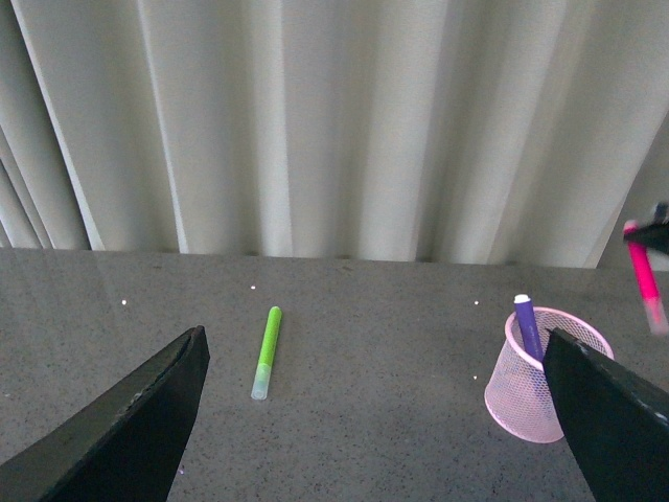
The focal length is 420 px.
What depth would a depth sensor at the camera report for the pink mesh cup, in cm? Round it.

roughly 38 centimetres

